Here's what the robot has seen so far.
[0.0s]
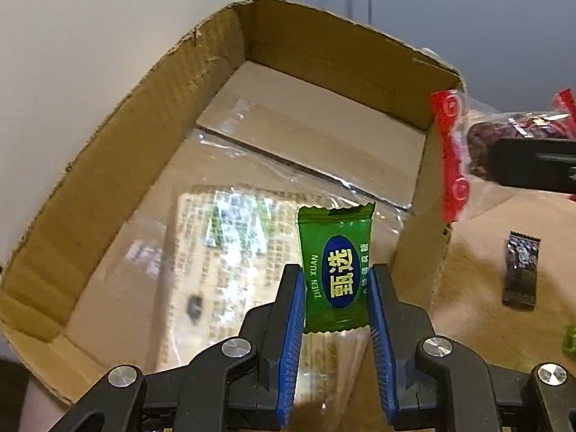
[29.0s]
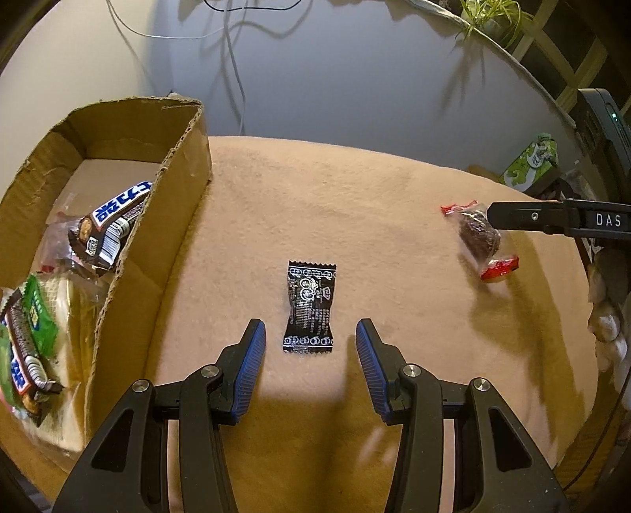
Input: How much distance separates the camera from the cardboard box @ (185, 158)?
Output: Around 107 mm.
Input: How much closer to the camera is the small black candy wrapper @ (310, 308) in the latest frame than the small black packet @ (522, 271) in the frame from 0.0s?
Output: 94 mm.
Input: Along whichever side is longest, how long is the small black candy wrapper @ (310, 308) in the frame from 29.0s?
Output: Around 51 mm.
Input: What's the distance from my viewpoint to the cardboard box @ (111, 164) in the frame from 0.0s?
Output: Around 169 mm.
